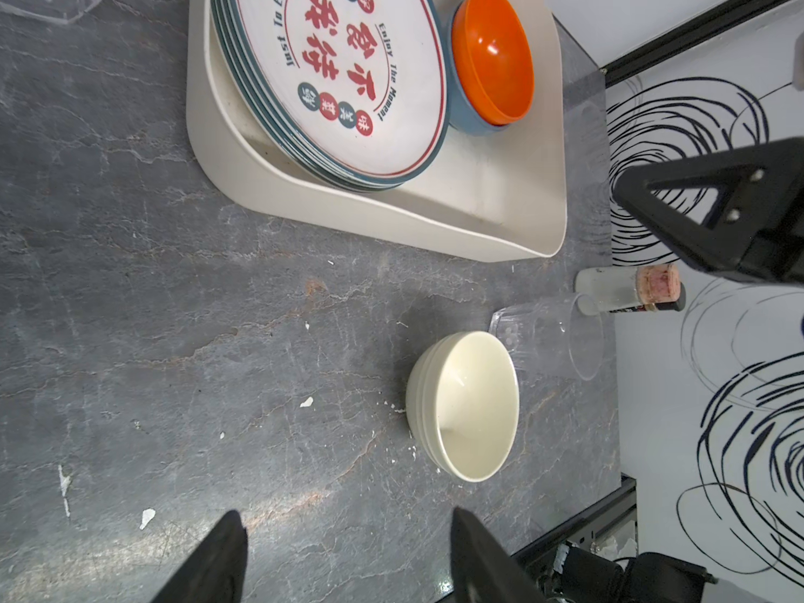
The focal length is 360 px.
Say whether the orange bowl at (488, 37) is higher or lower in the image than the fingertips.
higher
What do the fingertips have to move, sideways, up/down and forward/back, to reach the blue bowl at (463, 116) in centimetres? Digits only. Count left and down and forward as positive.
(-11.3, -9.5, +32.8)
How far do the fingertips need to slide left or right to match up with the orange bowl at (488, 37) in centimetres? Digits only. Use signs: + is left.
-14.3
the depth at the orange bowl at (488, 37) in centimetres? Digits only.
36.0
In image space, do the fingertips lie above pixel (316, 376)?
no
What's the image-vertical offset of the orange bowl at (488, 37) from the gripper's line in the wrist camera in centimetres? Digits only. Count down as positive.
-16.1
